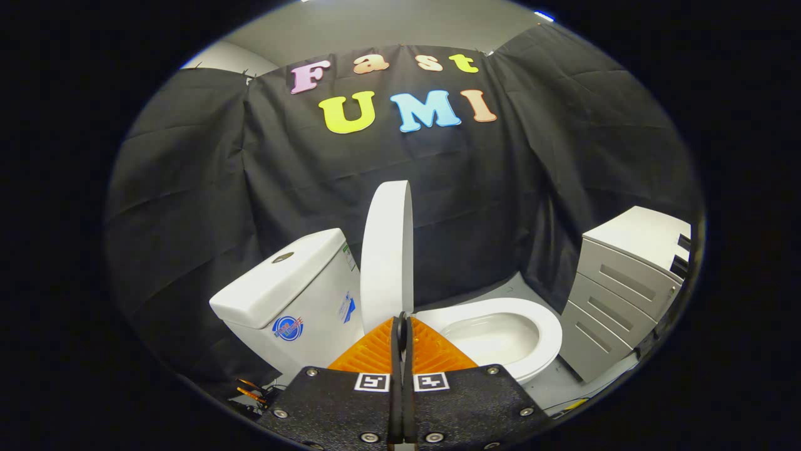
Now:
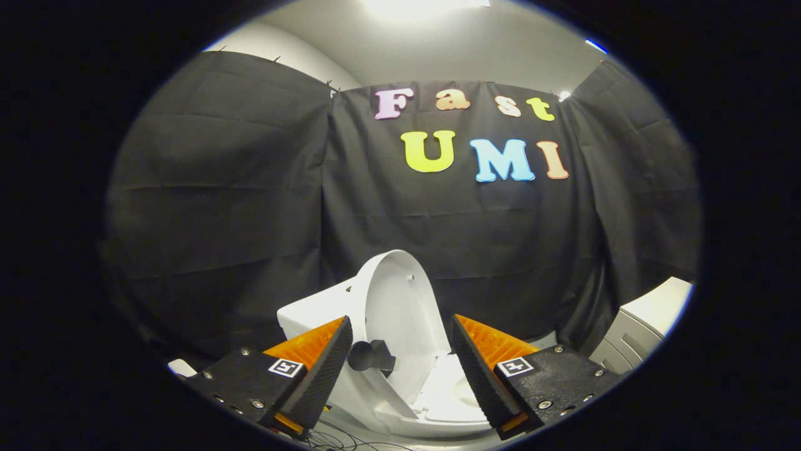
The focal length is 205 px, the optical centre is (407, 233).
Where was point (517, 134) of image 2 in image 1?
[439, 86]
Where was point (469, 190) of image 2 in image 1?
[395, 142]
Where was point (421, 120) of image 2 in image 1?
[339, 86]
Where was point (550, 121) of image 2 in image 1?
[474, 72]
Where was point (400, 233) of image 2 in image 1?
[332, 197]
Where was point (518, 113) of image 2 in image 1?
[440, 67]
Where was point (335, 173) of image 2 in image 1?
[256, 154]
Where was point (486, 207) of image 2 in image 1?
[415, 155]
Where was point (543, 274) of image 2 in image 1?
[489, 214]
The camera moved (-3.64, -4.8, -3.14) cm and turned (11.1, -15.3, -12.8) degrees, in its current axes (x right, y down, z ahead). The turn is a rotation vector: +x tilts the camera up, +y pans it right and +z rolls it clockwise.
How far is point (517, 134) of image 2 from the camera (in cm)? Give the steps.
Match in image 1: (439, 86)
Lens distortion: too large to triangulate
Depth by eye ≈ 102.0 cm
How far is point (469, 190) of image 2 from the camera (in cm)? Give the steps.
Match in image 1: (395, 142)
Lens distortion: too large to triangulate
Depth by eye ≈ 102.8 cm
